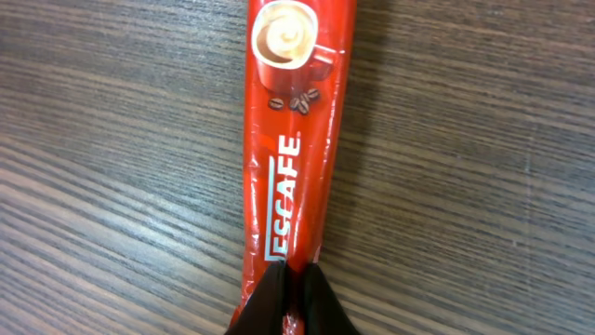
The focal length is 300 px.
(1) what is distance of the spot at (382, 159) to the camera
Report lengths in centimetres. A rough figure will do. Digits only.
Solution: 9
(2) camera to the spot at (397, 28) distance pls
Report lengths in centimetres. A rough figure will do. Digits only.
Solution: 8
(3) Please give distance of the spot at (52, 268) from the spot at (397, 28). Report lengths in centimetres. A rough figure will do. Digits only.
Solution: 17
